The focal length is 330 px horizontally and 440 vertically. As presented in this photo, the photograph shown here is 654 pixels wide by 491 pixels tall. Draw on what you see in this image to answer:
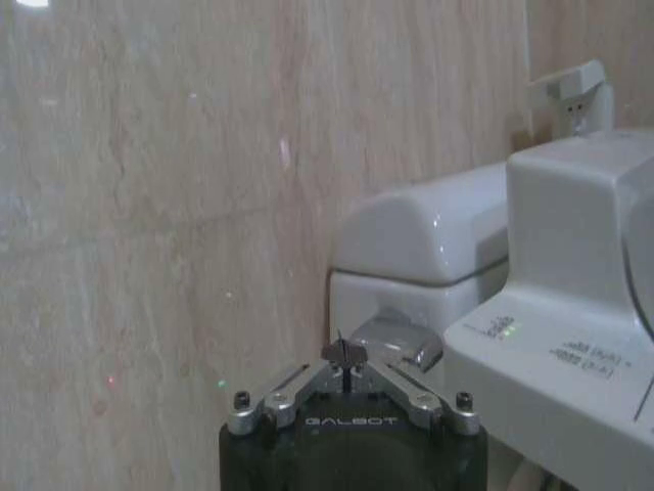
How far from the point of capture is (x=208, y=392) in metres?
0.343

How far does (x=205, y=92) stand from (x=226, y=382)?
0.760 ft

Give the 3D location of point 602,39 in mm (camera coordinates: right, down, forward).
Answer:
(555, -320, 665)

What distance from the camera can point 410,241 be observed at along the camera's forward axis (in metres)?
0.323

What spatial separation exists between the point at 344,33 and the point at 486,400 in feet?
1.261

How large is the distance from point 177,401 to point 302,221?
0.199 meters

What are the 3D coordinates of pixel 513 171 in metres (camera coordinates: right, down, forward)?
(0.144, -0.046, 0.258)

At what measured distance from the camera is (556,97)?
706 mm

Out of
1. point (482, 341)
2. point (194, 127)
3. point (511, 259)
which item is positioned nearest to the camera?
point (482, 341)

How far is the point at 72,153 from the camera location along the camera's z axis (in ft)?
0.946

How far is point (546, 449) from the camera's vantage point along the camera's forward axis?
0.179 meters

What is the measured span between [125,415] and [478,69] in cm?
69.8

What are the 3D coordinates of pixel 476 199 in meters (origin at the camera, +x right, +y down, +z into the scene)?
(0.151, -0.038, 0.339)

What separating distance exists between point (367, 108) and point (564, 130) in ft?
1.704

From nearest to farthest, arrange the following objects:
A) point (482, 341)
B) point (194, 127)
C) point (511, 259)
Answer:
1. point (482, 341)
2. point (511, 259)
3. point (194, 127)

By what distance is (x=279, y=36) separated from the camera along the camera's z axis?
1.275ft

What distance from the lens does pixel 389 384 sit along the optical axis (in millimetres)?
143

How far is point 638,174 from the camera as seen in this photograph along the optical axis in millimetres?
217

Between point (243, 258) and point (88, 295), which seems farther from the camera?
point (243, 258)

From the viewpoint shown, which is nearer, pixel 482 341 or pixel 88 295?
pixel 482 341

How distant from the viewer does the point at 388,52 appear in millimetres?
494

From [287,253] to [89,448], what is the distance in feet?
0.764
